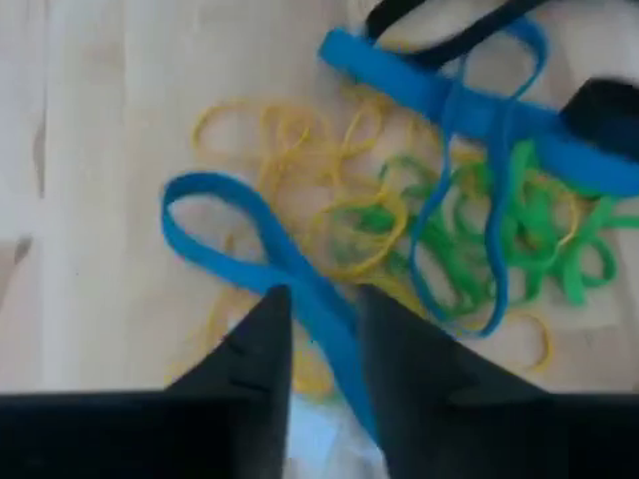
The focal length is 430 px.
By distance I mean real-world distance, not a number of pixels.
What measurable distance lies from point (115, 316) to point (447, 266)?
154 mm

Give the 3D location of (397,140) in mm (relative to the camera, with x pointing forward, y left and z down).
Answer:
(213, -37, -48)

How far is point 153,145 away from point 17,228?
7.8cm

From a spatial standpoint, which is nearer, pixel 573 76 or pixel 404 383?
pixel 404 383

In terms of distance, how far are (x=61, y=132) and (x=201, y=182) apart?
3.36 inches

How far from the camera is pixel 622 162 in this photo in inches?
7.36

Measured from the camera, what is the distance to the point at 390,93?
20.2cm

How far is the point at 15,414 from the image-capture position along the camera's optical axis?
1.30 inches

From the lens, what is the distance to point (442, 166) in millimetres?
207

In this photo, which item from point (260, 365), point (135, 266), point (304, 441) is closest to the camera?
point (260, 365)

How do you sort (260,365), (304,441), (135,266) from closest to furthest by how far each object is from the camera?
(260,365) → (304,441) → (135,266)

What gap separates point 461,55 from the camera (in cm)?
21.4

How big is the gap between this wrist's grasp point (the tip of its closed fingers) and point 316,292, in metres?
0.066

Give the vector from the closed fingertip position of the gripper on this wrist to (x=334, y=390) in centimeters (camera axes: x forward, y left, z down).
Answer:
(7.3, -0.3, 4.5)

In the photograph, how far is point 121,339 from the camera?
19.1 centimetres

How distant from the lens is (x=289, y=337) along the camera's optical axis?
8.1 cm

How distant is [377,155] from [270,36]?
3.45 inches

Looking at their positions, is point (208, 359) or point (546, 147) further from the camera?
point (546, 147)

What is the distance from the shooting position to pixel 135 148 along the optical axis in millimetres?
214

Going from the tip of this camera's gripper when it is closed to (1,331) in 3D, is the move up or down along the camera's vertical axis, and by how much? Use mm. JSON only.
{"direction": "down", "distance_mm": 25}

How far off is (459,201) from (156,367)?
0.157 meters

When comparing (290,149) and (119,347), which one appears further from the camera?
(290,149)

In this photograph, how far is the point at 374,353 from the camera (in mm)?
93

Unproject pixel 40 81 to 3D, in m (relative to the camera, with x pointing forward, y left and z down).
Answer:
(0.223, 0.151, -0.086)

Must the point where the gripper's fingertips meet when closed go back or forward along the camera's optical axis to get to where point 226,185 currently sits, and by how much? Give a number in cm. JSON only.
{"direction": "forward", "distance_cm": 9.1}

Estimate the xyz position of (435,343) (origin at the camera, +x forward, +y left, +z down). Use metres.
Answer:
(0.076, -0.020, 0.018)
